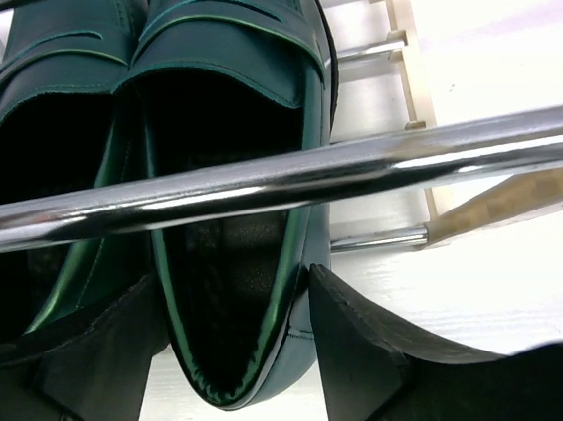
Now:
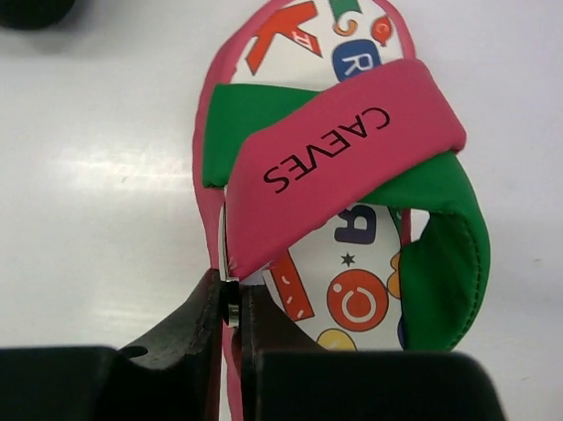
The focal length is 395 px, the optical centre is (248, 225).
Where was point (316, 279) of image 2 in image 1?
out of view
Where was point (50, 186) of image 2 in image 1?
out of view
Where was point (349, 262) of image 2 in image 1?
out of view
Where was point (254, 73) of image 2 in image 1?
out of view
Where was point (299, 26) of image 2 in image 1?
out of view
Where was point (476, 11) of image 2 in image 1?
out of view
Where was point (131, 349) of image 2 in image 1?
on the gripper
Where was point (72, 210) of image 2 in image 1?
out of view
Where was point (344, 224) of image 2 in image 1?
out of view
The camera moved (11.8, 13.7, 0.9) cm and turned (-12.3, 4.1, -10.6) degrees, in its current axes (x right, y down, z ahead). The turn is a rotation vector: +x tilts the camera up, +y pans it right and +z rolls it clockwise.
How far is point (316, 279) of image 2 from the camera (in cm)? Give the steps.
In image 1: out of view, so can't triangulate
Depth by eye ≈ 16.7 cm
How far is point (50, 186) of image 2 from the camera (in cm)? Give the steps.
In image 1: out of view, so can't triangulate
Depth by eye ≈ 25.2 cm
